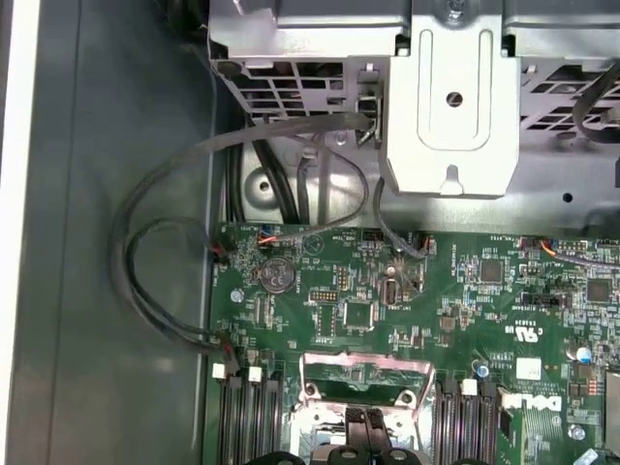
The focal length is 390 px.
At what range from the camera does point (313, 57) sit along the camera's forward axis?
15.4cm

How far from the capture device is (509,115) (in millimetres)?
141

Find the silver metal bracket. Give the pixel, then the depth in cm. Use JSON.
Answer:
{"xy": [451, 107], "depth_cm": 14.4}

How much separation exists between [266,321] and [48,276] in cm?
13.6

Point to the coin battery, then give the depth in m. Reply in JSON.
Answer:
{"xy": [275, 274], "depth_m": 0.223}

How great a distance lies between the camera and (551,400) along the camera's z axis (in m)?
0.212

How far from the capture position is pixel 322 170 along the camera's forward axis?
24.5 centimetres

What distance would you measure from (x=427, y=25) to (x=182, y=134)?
121mm

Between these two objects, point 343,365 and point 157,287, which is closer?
point 157,287

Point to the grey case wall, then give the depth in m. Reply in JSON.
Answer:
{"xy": [106, 116], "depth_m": 0.130}

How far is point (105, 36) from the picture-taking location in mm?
128

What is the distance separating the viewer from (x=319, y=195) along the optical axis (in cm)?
24.5

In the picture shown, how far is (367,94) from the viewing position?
0.183 m

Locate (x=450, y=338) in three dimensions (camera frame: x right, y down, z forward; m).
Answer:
(0.080, 0.058, 0.218)

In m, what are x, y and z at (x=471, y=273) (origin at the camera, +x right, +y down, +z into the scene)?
(0.092, 0.021, 0.219)

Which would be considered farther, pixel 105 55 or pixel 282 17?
pixel 282 17

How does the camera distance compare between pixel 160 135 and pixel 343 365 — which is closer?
pixel 160 135

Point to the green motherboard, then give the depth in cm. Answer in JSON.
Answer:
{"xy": [435, 310], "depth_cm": 22.0}

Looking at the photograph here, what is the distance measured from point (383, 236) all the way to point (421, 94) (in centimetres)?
9.4

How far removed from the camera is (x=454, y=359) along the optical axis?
8.58 inches

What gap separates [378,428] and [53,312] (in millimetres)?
108

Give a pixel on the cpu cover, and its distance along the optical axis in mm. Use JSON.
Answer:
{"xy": [365, 359], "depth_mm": 222}
